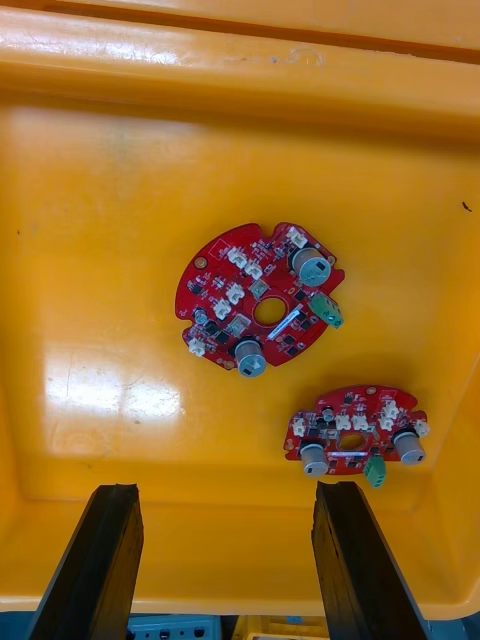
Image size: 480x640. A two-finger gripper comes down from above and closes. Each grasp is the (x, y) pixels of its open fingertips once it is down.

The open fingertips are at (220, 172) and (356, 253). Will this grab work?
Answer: No

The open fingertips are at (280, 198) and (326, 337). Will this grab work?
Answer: Yes

